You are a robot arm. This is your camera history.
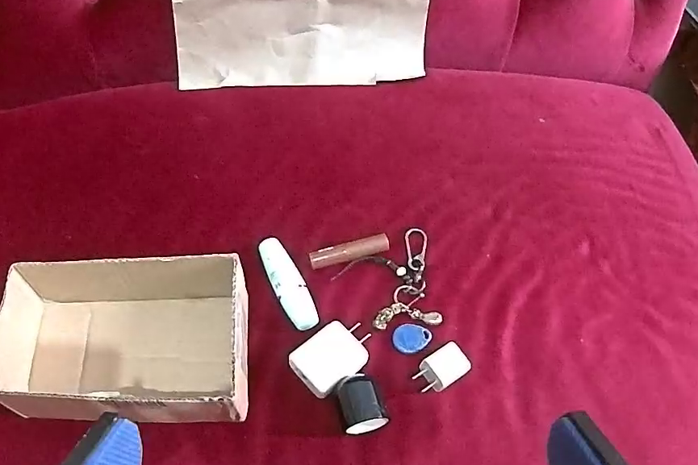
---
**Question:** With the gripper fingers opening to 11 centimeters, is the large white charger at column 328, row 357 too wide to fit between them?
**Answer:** No

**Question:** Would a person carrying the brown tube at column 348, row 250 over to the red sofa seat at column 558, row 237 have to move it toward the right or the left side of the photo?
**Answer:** right

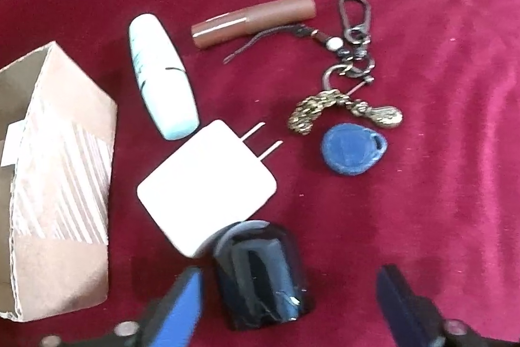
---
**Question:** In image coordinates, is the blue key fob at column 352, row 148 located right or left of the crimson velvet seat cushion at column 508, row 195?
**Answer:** left

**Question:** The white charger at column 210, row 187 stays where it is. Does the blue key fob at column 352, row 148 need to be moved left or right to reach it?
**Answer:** left

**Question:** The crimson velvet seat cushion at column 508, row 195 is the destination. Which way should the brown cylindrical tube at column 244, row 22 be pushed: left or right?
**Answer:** right

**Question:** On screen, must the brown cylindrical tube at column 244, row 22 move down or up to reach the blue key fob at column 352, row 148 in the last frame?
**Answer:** down

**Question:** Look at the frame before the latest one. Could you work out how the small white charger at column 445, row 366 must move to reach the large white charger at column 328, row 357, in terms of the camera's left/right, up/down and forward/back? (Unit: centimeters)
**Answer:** left: 9.3; up: 0.8; forward: 0.1

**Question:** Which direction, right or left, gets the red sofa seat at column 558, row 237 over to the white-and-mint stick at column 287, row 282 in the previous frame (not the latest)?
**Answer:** left

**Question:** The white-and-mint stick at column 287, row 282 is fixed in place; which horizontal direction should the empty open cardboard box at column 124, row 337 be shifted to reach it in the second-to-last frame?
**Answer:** right

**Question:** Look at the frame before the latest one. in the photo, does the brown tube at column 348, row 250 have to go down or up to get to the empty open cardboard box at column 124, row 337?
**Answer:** down

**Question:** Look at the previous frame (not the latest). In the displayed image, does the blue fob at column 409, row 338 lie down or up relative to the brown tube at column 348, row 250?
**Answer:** down

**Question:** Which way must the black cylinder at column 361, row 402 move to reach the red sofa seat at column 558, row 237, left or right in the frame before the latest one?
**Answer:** right

